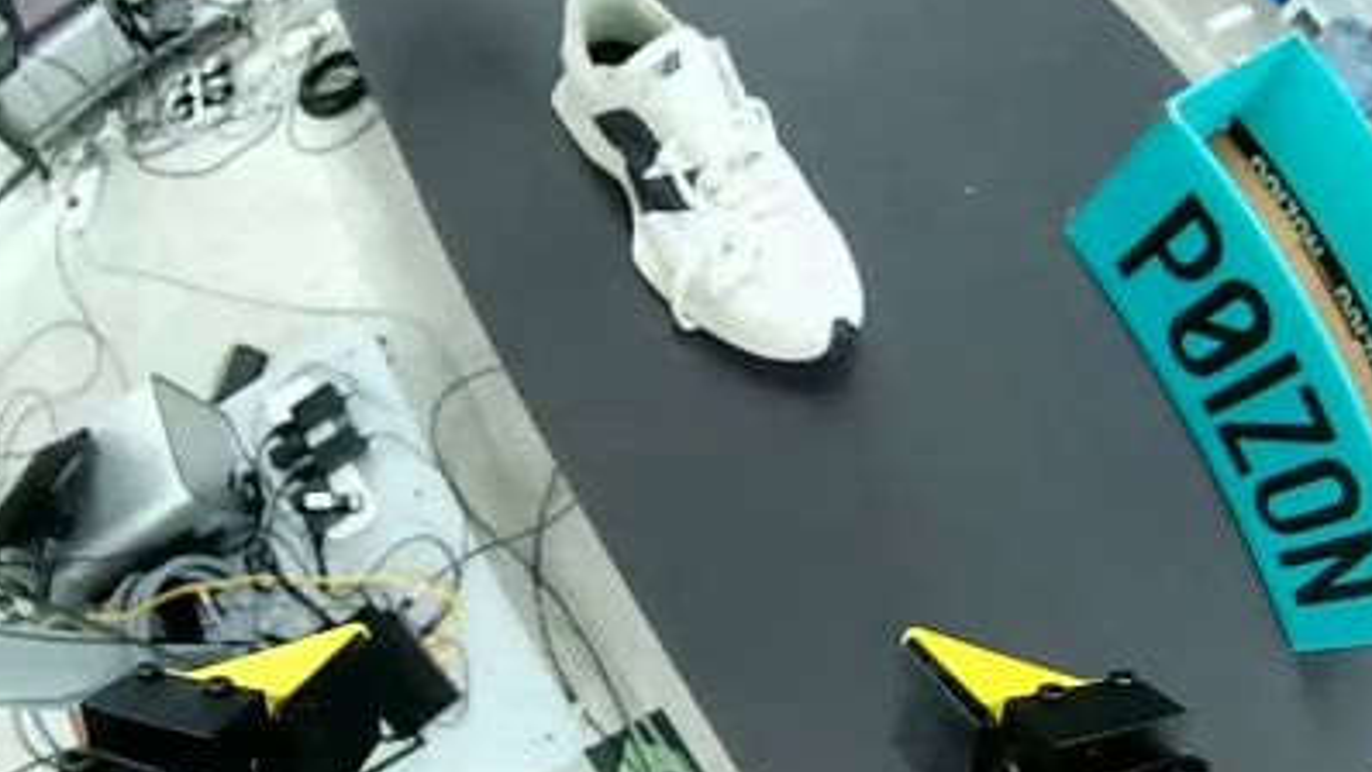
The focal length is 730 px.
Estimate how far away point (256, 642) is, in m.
0.97
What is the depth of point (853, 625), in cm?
40.4
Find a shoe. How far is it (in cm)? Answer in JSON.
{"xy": [704, 184], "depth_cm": 41.2}
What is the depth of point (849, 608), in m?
0.41
